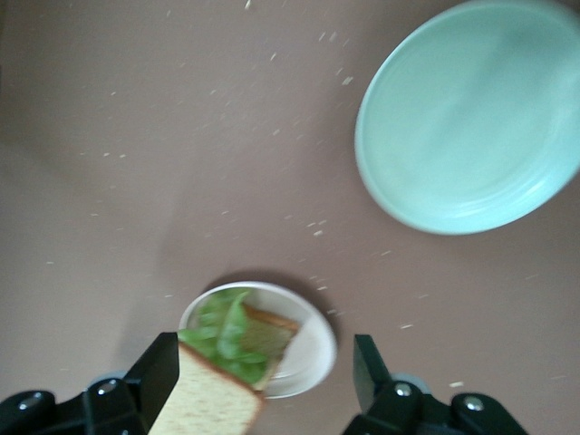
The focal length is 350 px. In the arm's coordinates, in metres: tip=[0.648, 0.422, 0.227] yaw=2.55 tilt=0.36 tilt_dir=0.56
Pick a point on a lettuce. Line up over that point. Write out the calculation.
Lettuce: pixel (222, 319)
Spot straight below the gripper: (312, 183)
Gap right in the image ≈ -0.105 m
Gap up in the image ≈ -0.169 m
Image right, in the arm's axes = (cos(yaw), sin(yaw)) = (cos(2.55), sin(2.55)) = (-0.830, 0.558)
Image up, in the arm's axes = (-sin(yaw), cos(yaw)) = (-0.558, -0.830)
Move = gap right · image right + gap up · image up = -0.105 · (-0.830, 0.558) + (-0.169) · (-0.558, -0.830) = (0.181, 0.082) m
Target = tip + move = (0.648, 0.422) + (0.181, 0.082) = (0.829, 0.504) m
Distance to move = √(0.181² + 0.082²) = 0.199 m
Lined up before the move (within 0.02 m)? 0.199 ≥ 0.02, so no
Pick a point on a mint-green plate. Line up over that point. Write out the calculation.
Mint-green plate: pixel (468, 133)
Spot straight below the gripper: (312, 183)
Gap right in the image ≈ 0.144 m
Gap up in the image ≈ 0.056 m
Image right, in the arm's axes = (cos(yaw), sin(yaw)) = (cos(2.55), sin(2.55)) = (-0.830, 0.558)
Image up, in the arm's axes = (-sin(yaw), cos(yaw)) = (-0.558, -0.830)
Move = gap right · image right + gap up · image up = 0.144 · (-0.830, 0.558) + 0.056 · (-0.558, -0.830) = (-0.151, 0.034) m
Target = tip + move = (0.648, 0.422) + (-0.151, 0.034) = (0.497, 0.456) m
Distance to move = √((-0.151)² + 0.034²) = 0.155 m
Lined up before the move (within 0.02 m)? 0.155 ≥ 0.02, so no
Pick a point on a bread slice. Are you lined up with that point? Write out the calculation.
Bread slice: pixel (224, 408)
Spot straight below the gripper: (312, 183)
Gap right in the image ≈ -0.076 m
Gap up in the image ≈ -0.203 m
Image right, in the arm's axes = (cos(yaw), sin(yaw)) = (cos(2.55), sin(2.55)) = (-0.830, 0.558)
Image up, in the arm's axes = (-sin(yaw), cos(yaw)) = (-0.558, -0.830)
Move = gap right · image right + gap up · image up = -0.076 · (-0.830, 0.558) + (-0.203) · (-0.558, -0.830) = (0.176, 0.126) m
Target = tip + move = (0.648, 0.422) + (0.176, 0.126) = (0.824, 0.548) m
Distance to move = √(0.176² + 0.126²) = 0.216 m
Lined up (within 0.02 m)? 0.216 ≥ 0.02, so no
